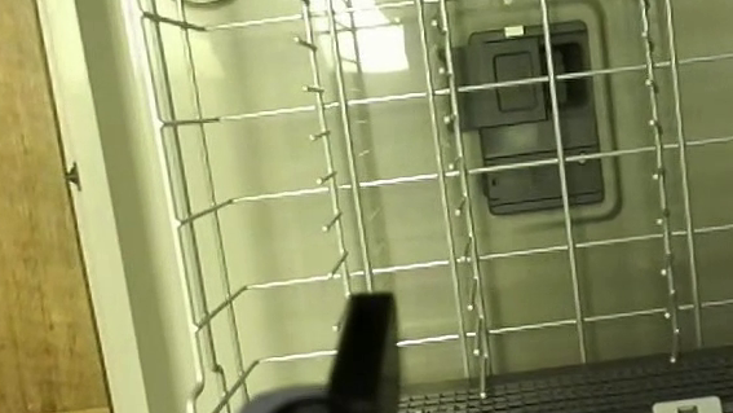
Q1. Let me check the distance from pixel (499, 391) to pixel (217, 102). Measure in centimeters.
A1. Approximately 31.8 cm

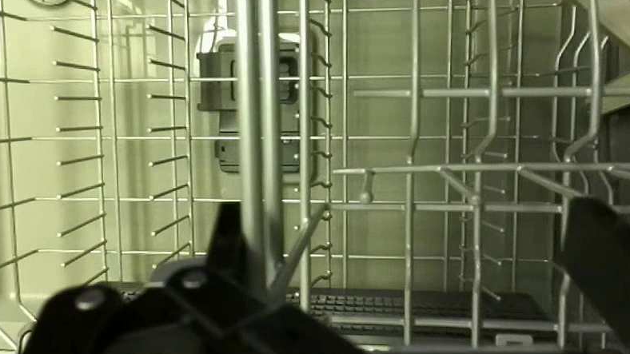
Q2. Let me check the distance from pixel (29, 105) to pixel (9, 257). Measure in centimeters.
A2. Approximately 18.9 cm

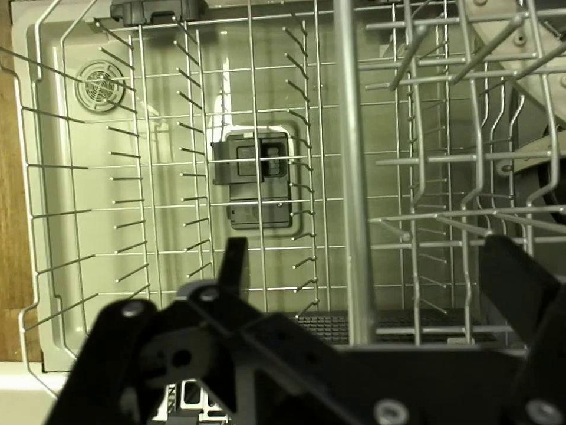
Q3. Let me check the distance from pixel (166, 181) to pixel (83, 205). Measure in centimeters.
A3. Approximately 14.3 cm

